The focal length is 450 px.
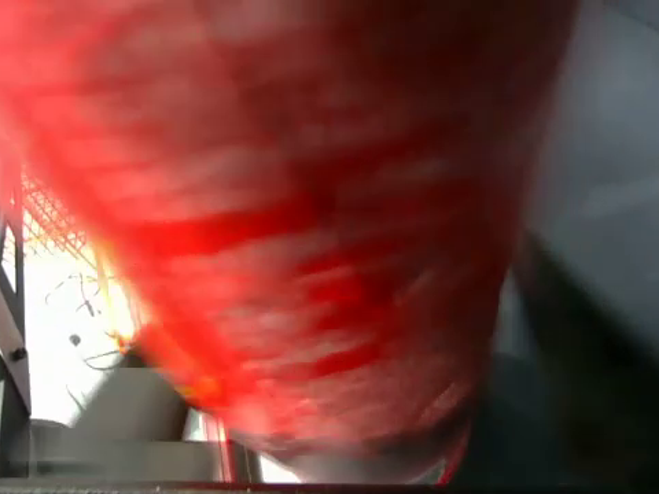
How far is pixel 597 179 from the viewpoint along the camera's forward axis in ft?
0.757

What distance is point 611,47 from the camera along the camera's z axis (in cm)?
30.2

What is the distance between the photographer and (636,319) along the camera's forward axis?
182mm

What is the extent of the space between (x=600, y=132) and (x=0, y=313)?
46.4 cm

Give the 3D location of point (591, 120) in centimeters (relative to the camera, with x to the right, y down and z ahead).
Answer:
(15.5, -7.5, 26.0)

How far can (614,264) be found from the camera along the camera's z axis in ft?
0.653

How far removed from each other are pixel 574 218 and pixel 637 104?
0.106 meters

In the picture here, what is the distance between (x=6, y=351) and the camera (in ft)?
1.197

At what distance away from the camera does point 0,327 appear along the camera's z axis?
0.369 m

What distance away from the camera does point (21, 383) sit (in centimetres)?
36.8

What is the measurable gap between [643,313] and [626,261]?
27 mm

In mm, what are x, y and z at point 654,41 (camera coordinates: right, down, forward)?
(212, -134, 284)

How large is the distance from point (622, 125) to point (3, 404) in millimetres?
459

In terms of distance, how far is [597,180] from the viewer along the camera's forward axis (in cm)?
23.1

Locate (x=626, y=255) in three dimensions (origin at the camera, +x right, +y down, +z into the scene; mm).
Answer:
(137, 4, 201)

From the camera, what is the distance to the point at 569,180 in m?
0.234
